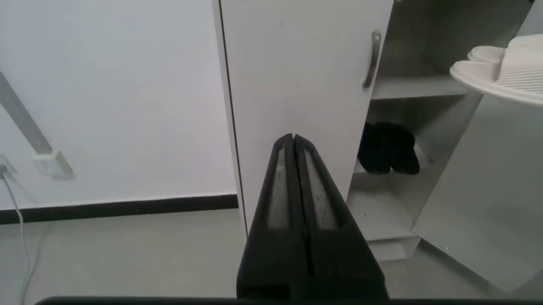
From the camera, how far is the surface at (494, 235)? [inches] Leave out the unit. 24.7
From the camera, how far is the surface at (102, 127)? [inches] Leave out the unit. 31.0
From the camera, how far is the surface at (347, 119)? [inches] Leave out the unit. 19.9
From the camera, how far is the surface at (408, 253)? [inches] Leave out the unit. 34.5
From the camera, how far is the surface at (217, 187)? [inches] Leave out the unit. 38.8
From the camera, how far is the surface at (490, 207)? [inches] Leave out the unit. 23.8
